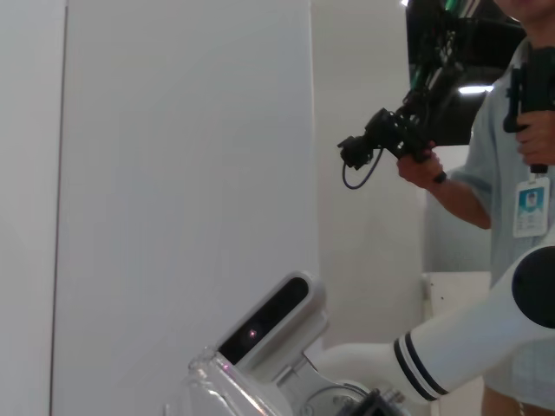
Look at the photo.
**Find a person and give the pixel.**
(512, 173)

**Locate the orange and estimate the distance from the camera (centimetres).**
orange not found

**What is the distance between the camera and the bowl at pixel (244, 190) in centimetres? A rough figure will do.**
not in the image

**Would you say the spot at pixel (499, 157) or the spot at pixel (171, 379) is farther from the camera?**
spot at pixel (499, 157)

